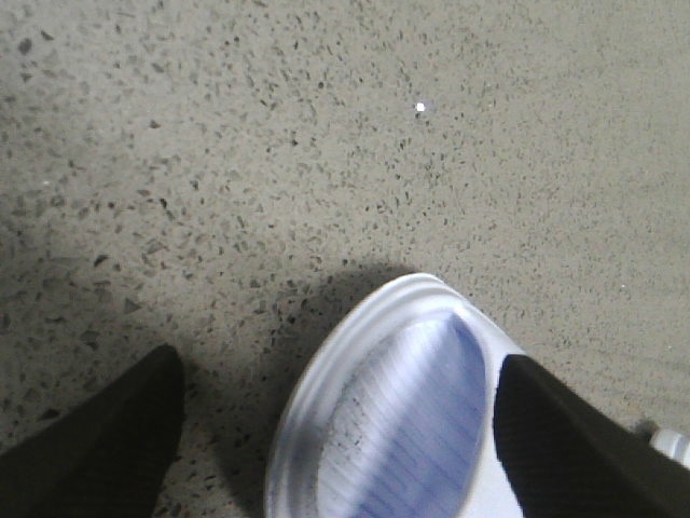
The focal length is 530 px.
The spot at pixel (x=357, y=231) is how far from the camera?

0.172 meters

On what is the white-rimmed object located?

On a speckled grey surface

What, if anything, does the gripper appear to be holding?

The gripper does not appear to be holding anything, as its dark fingers are spread apart.

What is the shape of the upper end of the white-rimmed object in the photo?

Rounded

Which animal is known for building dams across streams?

The beaver

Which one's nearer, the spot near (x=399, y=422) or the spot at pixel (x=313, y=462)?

The spot at pixel (x=313, y=462)

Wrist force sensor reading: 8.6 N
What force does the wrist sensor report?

The wrist sensor reports a force of 8.6 N.

